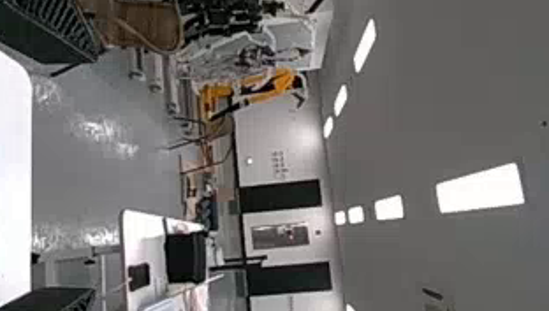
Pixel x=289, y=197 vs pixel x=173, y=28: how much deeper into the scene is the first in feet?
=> 21.1 feet
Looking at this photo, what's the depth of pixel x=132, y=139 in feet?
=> 10.7 feet
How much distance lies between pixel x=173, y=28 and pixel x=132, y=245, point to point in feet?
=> 4.3 feet
